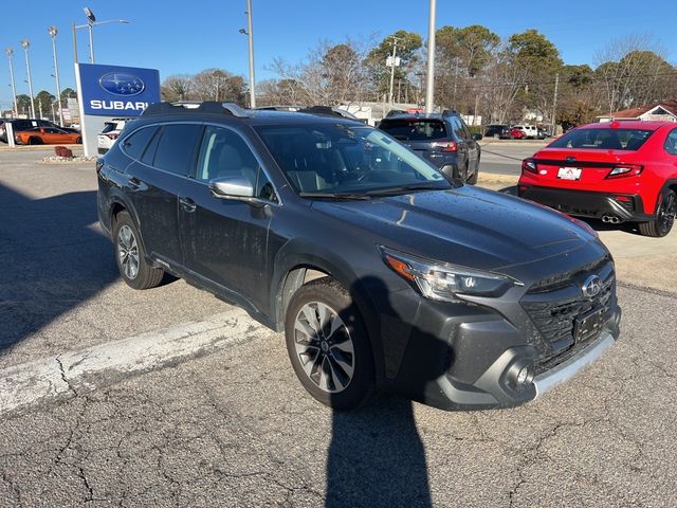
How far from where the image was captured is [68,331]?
4.31 m

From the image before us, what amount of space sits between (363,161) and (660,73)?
65186 mm

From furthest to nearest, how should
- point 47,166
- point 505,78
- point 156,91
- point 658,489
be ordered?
point 505,78, point 156,91, point 47,166, point 658,489

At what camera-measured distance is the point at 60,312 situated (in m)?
4.72

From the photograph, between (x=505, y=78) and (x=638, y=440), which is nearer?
(x=638, y=440)

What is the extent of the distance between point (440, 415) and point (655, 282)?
3.81 m

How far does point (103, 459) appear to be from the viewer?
2.72 meters

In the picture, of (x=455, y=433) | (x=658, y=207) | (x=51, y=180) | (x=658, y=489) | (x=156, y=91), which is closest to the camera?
(x=658, y=489)

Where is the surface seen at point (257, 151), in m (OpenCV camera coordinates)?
(-0.55, -0.69, 3.68)

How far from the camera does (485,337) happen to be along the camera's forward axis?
101 inches

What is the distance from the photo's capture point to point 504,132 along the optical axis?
5366 centimetres

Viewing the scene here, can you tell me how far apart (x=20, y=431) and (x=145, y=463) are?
0.82 metres

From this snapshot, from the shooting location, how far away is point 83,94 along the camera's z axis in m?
21.5

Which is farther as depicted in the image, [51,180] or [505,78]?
[505,78]

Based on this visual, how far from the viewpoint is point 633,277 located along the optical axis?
5852 mm

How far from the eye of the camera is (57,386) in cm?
342

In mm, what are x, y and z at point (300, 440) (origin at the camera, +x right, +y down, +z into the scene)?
(-201, 1001, 2902)

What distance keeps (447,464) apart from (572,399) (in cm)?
109

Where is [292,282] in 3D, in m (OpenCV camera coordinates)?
(-0.29, 0.17, 3.38)

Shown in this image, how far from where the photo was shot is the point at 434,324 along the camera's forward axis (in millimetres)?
2568

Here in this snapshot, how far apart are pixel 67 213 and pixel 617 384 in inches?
357

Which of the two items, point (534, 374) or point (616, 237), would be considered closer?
point (534, 374)

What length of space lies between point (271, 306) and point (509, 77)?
217 feet
